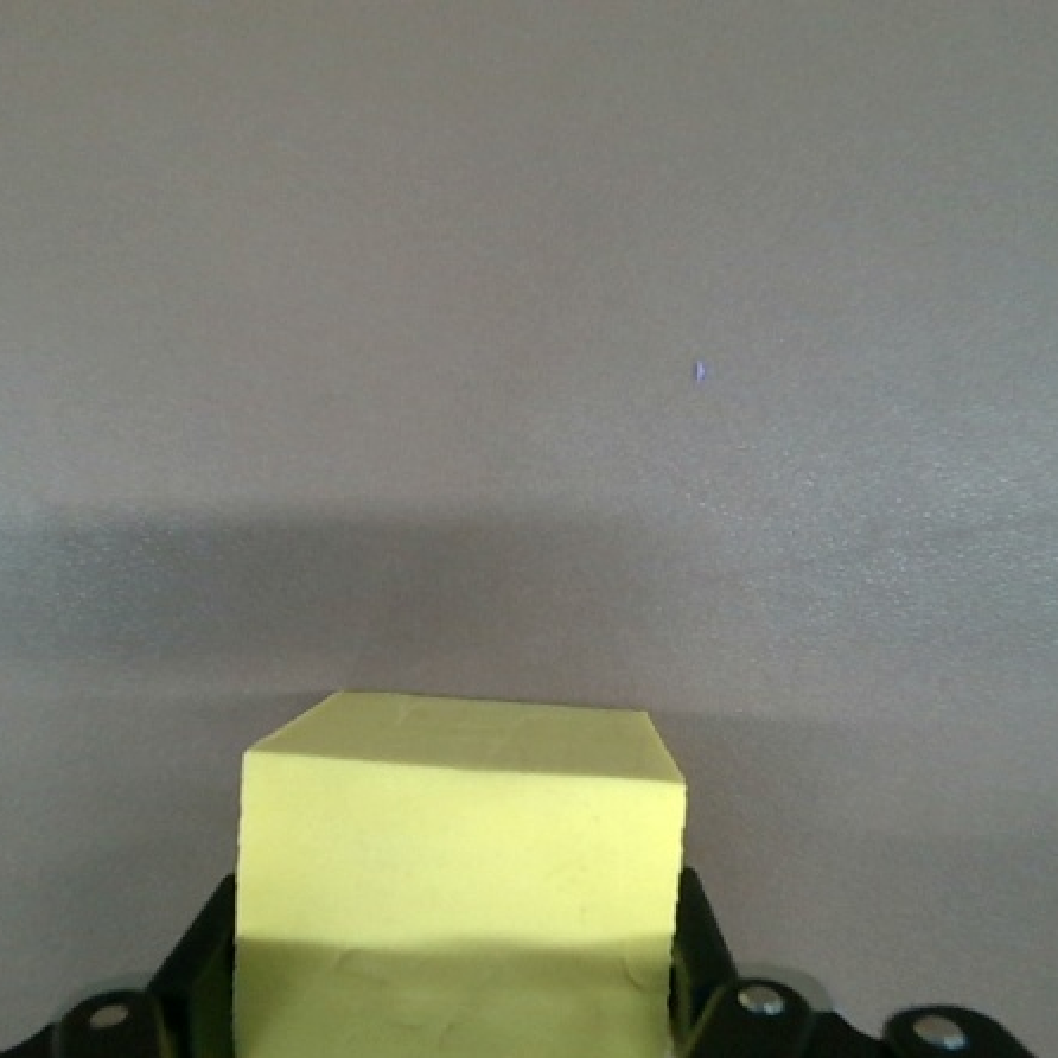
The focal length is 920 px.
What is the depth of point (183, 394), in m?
0.189
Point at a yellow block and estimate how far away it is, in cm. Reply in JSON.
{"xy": [459, 871], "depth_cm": 12.8}
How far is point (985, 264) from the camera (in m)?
0.182
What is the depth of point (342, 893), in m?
0.128
